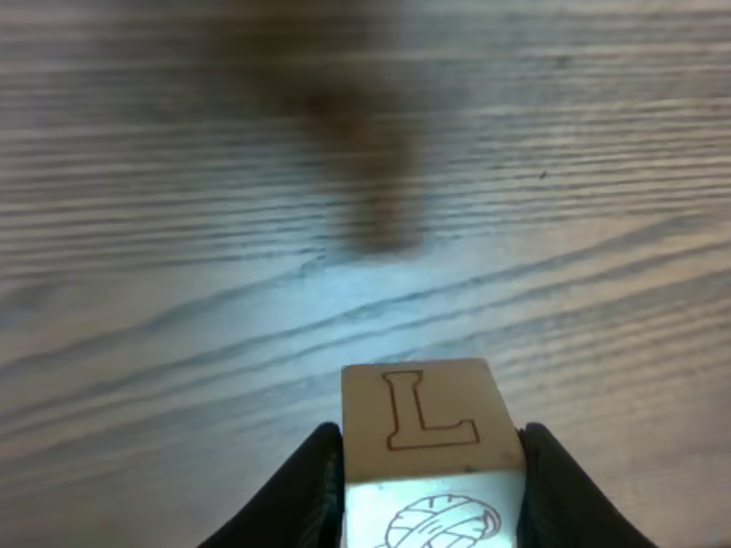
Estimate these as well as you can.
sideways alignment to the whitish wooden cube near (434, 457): 0.3 cm right
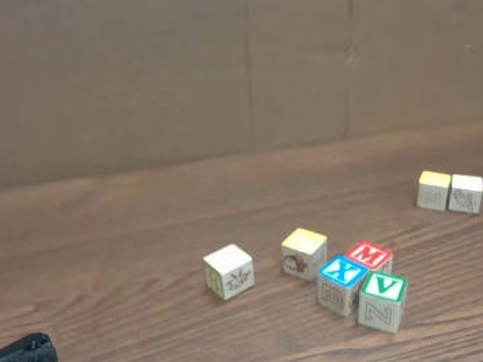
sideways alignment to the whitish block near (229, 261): 4.2 cm left
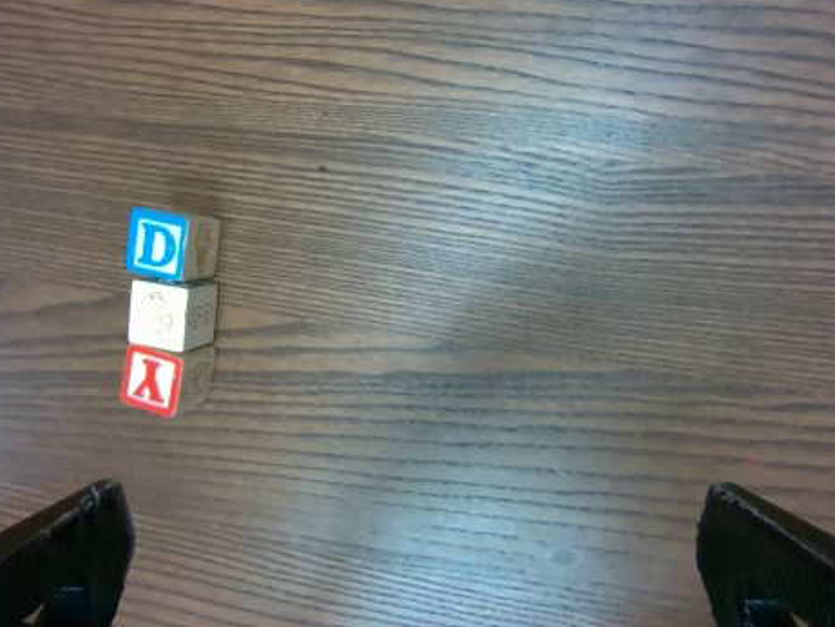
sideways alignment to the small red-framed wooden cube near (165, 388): 11.7 cm left
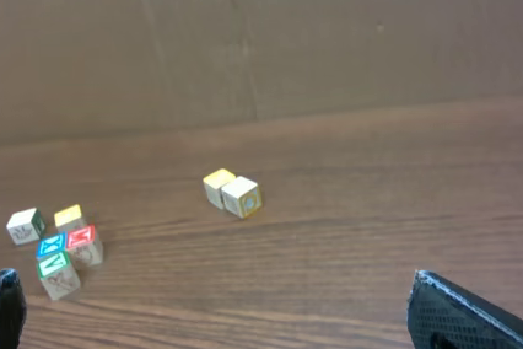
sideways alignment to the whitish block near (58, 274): 15.1 cm left
